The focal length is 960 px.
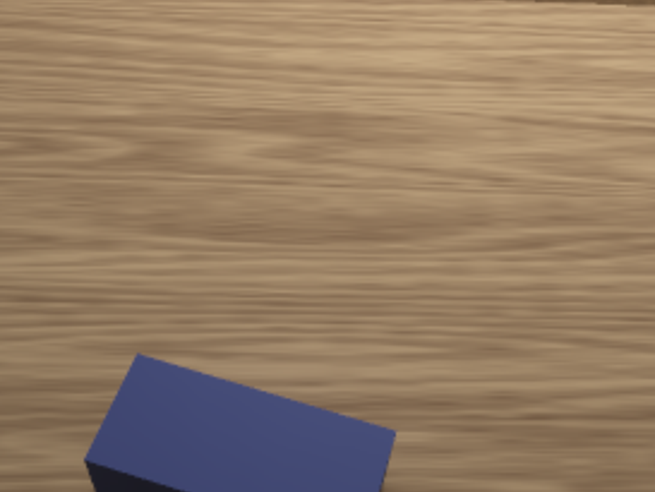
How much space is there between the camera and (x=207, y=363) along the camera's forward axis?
0.311 meters

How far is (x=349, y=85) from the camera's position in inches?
15.42

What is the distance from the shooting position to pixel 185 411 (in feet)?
0.882

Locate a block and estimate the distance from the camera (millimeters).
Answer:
(241, 466), 260 millimeters

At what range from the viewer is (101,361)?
31.0cm

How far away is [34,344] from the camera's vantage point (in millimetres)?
312
